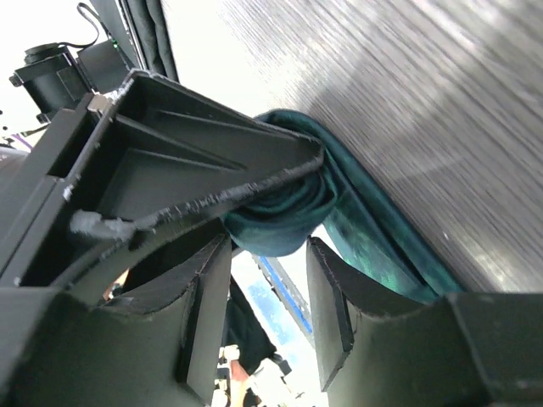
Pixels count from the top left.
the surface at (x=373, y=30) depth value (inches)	3.6
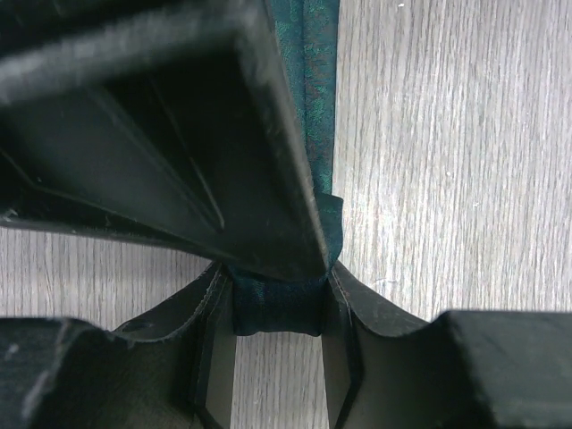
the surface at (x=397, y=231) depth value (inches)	6.1
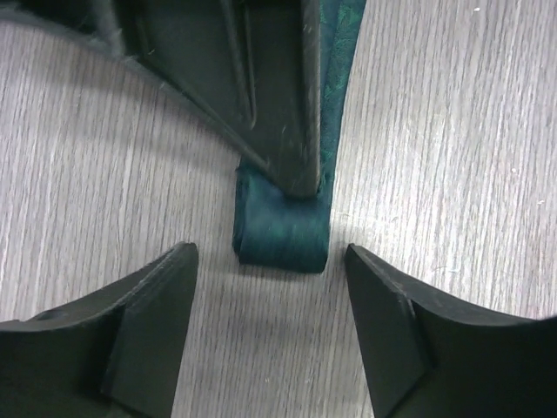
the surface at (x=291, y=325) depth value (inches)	6.0
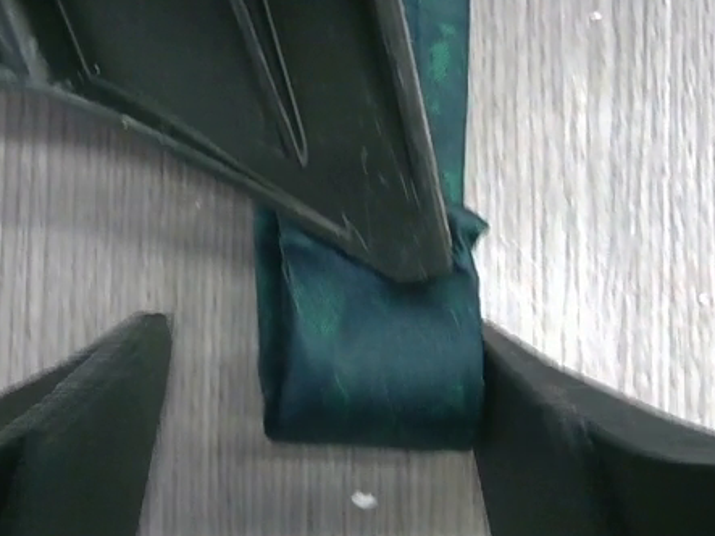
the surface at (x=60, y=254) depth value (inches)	6.0
